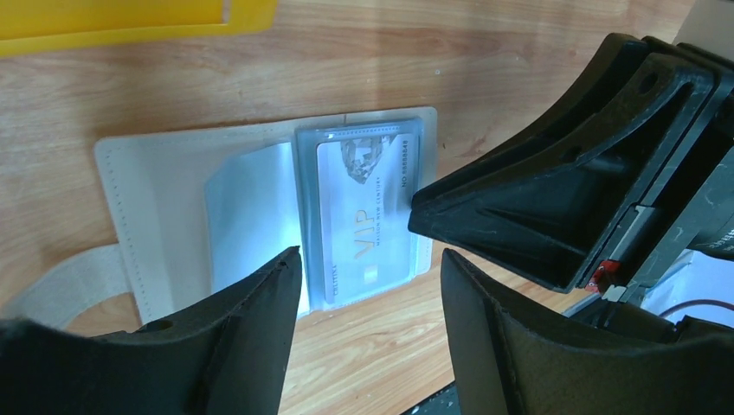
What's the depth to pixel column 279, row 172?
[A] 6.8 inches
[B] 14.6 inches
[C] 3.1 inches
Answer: A
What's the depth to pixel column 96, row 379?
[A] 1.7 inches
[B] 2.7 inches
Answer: A
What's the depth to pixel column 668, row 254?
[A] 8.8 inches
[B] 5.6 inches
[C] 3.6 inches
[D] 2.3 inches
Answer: B
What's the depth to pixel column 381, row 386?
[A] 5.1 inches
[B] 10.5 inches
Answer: B
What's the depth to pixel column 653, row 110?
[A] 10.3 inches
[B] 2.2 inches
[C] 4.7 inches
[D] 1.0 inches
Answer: C
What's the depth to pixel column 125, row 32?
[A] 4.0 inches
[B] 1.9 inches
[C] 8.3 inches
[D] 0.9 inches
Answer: A
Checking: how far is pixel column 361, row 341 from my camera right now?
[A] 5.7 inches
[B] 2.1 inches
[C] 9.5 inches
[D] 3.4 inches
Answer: C
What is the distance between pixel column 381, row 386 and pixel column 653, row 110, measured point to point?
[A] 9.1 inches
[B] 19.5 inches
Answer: A
